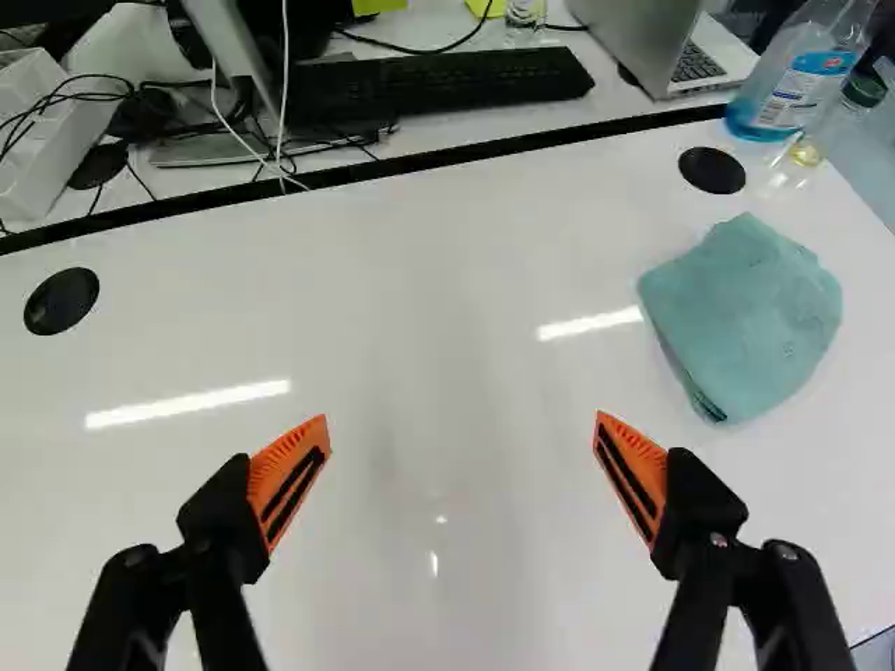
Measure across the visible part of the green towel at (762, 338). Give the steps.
Actual span ≈ 16.6 cm
Endpoints: (698, 246), (797, 389)
Span in pixels = √((797 − 698)² + (389 − 246)²) = 174 px
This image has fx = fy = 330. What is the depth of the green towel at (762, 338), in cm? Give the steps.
Depth = focal length × actual span ÷ span in pixels = 330 × 16.6 ÷ 174 = 31.5 cm
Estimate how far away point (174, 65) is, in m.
0.455
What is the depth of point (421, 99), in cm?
46.1
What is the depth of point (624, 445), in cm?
14.7
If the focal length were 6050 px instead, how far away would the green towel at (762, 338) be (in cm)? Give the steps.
Depth = focal length × actual span ÷ span in pixels = 6050 × 16.6 ÷ 174 = 577.2 cm
